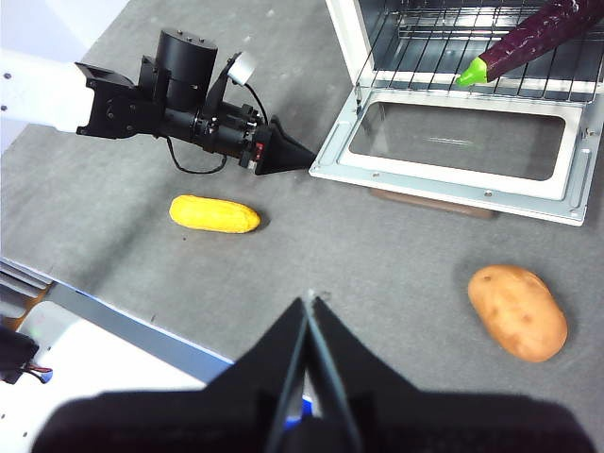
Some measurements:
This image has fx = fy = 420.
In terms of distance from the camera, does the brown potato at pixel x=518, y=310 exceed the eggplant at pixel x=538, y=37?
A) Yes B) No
B
